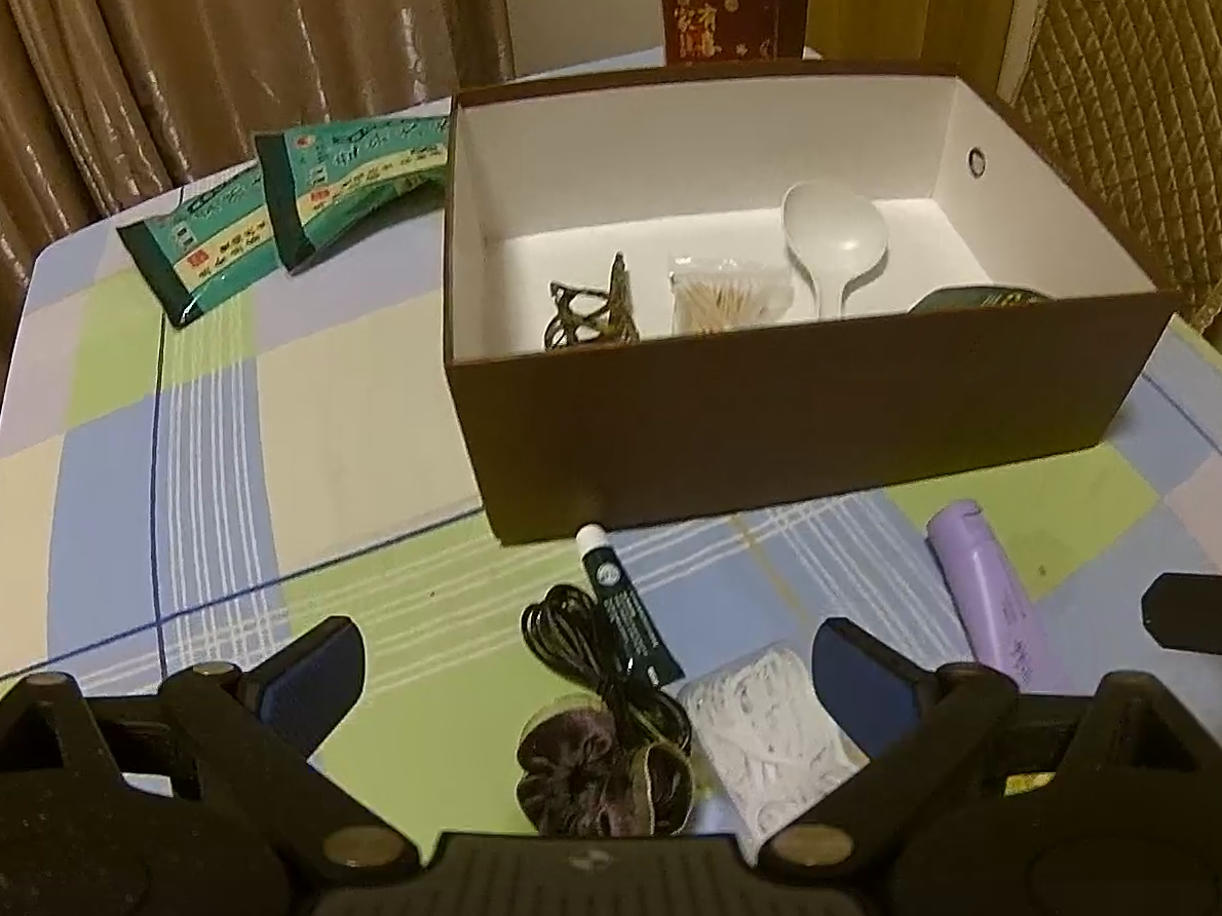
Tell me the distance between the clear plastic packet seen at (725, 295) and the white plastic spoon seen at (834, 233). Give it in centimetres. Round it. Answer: 10 cm.
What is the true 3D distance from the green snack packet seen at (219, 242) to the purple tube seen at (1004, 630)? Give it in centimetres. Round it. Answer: 55 cm.
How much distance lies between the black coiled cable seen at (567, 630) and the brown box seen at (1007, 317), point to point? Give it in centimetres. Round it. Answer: 22 cm.
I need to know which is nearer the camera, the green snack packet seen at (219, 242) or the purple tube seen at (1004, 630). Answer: The purple tube.
